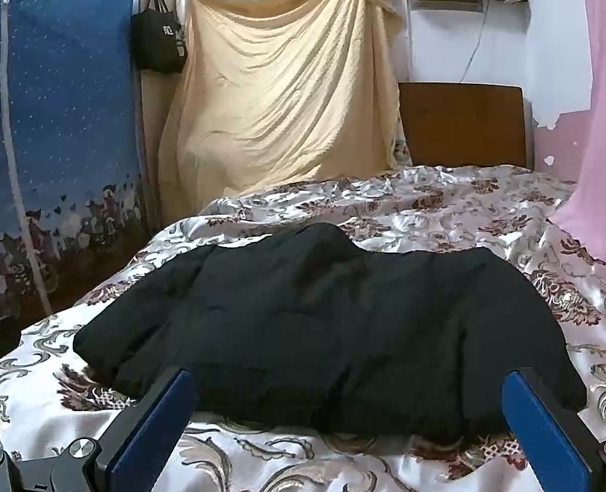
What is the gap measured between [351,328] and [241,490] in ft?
0.56

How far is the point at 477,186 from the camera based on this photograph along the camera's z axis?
3.926 feet

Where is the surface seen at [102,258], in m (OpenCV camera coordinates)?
(-0.749, 0.036, 1.224)

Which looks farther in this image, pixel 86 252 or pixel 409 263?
pixel 86 252

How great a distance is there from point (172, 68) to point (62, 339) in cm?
159.0

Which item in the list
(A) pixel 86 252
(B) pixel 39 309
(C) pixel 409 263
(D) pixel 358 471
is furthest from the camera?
(A) pixel 86 252

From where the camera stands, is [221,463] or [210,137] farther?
[210,137]

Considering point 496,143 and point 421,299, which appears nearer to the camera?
point 421,299

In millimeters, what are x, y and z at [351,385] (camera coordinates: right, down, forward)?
(37, 111, 277)

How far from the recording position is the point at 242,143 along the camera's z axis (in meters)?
1.59

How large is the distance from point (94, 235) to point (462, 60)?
78.30 inches

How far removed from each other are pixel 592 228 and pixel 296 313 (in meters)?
0.80

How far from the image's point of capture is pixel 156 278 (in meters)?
0.46

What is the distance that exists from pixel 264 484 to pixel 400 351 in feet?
0.52

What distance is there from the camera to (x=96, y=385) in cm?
34.1

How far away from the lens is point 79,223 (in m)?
1.11

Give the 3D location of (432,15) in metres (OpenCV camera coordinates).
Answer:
(0.695, -1.341, 1.714)

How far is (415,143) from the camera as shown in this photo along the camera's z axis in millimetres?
1856

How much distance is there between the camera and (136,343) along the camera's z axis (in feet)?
1.20

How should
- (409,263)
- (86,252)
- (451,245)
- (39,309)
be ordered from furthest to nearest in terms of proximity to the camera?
1. (86,252)
2. (39,309)
3. (451,245)
4. (409,263)

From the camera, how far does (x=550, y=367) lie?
245 mm

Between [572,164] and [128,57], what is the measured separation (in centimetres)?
200.6

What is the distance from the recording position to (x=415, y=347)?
29.5cm
